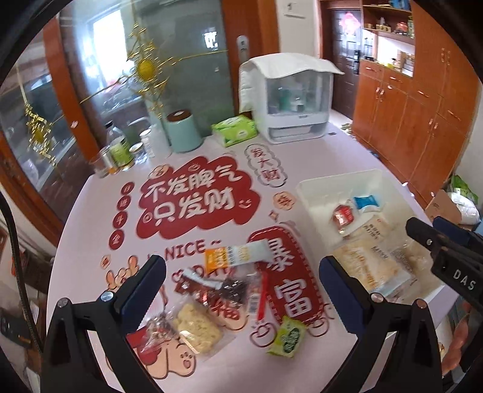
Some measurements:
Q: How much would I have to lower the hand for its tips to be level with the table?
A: 19cm
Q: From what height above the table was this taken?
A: 31cm
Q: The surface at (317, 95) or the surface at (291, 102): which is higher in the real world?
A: the surface at (317, 95)
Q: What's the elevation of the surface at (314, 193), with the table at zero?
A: 5cm
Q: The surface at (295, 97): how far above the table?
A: 16cm
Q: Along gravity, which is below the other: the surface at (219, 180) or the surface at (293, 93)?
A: the surface at (219, 180)
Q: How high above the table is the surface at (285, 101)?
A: 15cm
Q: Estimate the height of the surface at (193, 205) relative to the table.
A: 0cm
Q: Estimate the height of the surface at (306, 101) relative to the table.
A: 14cm
